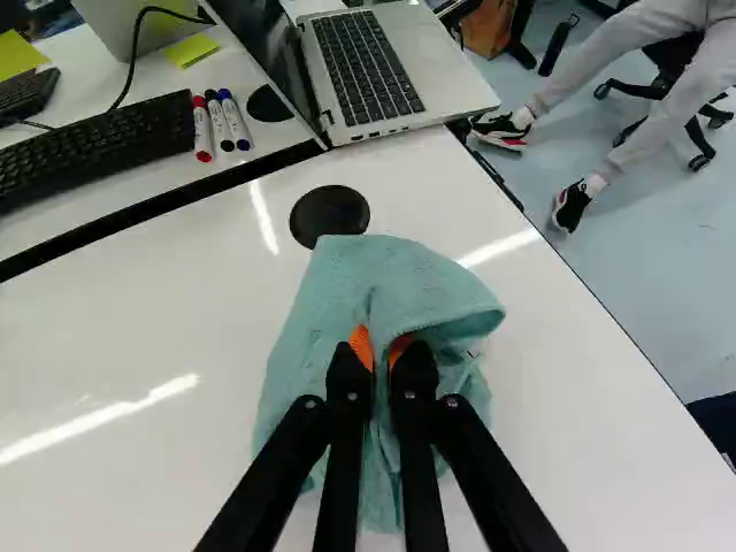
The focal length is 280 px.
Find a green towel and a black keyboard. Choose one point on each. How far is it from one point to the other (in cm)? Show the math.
Green towel: at (349, 273), depth ≈ 18.2 cm
Black keyboard: at (374, 89), depth ≈ 36.7 cm
Gap across the image ≈ 25.7 cm
Depth gap = 36.7 − 18.2 = 18.5 cm
Distance = √(gap across the image² + depth gap²) = √(25.7² + 18.5²) = 31.7 cm
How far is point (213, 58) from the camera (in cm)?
44.8
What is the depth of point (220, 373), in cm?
24.3
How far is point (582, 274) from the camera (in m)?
1.12
